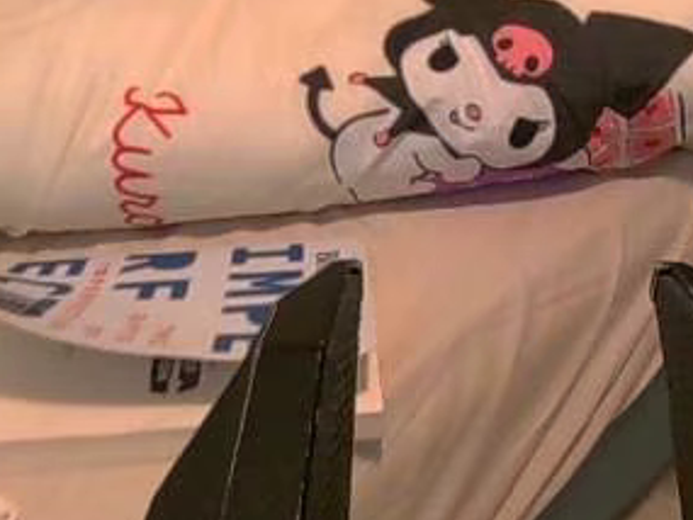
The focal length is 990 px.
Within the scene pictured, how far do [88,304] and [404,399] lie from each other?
0.165m

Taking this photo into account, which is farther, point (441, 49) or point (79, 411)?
point (441, 49)

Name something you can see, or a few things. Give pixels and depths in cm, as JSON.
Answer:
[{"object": "book", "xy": [161, 317], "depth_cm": 49.4}]

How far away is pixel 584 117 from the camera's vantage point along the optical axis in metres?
0.583

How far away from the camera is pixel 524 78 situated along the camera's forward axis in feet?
1.900

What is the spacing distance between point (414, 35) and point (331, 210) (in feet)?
0.390

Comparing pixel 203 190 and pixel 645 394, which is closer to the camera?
pixel 203 190

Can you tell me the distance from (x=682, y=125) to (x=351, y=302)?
54.3cm

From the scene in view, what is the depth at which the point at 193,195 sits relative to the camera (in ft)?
1.876

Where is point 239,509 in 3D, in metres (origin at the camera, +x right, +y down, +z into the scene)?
(-0.008, 0.019, 0.077)

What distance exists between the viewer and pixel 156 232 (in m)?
0.605

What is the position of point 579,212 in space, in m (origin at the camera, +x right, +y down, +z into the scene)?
(0.146, -0.030, 0.607)

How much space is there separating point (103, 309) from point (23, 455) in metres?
0.078

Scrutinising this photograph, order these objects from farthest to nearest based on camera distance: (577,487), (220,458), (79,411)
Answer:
(577,487) > (79,411) > (220,458)

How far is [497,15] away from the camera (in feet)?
1.975

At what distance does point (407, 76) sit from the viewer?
57.7 centimetres

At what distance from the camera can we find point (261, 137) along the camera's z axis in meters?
0.565

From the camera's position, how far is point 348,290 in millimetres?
105
